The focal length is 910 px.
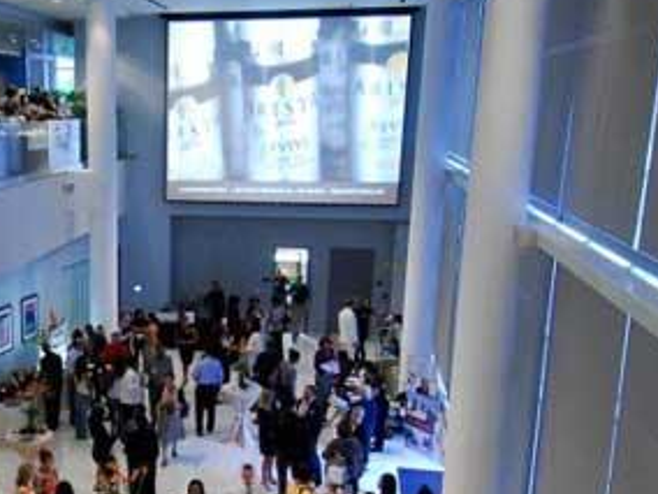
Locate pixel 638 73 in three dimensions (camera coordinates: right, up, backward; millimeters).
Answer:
(1963, 1121, -6751)

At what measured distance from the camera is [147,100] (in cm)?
2205

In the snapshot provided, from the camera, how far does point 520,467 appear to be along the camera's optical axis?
967 cm

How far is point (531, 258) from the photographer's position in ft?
31.4

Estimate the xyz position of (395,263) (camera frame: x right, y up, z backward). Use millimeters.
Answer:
(1451, -436, -22811)

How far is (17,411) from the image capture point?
45.3 ft

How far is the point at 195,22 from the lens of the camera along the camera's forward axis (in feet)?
70.5

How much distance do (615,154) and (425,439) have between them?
815 cm

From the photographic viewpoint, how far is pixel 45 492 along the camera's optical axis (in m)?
9.43

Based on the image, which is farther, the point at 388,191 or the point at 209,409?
the point at 388,191

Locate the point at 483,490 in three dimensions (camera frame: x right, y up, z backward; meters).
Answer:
(1.45, -2.40, -9.30)

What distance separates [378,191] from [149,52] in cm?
638

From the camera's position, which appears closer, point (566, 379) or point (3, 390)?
point (566, 379)

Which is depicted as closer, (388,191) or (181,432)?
(181,432)

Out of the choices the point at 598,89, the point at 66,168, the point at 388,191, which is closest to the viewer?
the point at 598,89

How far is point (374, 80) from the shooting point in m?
21.4

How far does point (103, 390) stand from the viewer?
13568mm

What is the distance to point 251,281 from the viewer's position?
23.4 m

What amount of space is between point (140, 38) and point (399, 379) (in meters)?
10.4

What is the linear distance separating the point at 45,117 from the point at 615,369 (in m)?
13.3

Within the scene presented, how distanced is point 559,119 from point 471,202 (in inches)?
41.5

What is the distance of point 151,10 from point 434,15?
22.1 ft

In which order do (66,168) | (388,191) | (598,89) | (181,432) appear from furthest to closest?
(388,191) > (66,168) > (181,432) > (598,89)
